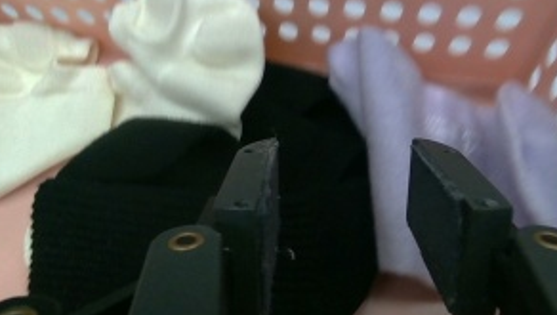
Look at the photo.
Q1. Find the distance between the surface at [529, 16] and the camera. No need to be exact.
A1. Approx. 15 cm.

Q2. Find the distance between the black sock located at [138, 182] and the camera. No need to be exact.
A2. Approx. 15 cm.

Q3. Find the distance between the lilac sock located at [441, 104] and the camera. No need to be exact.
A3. Approx. 16 cm.

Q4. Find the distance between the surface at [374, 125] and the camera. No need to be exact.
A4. Approx. 15 cm.

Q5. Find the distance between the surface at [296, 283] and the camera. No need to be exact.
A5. Approx. 14 cm.

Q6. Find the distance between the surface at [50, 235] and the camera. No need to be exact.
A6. Approx. 14 cm.

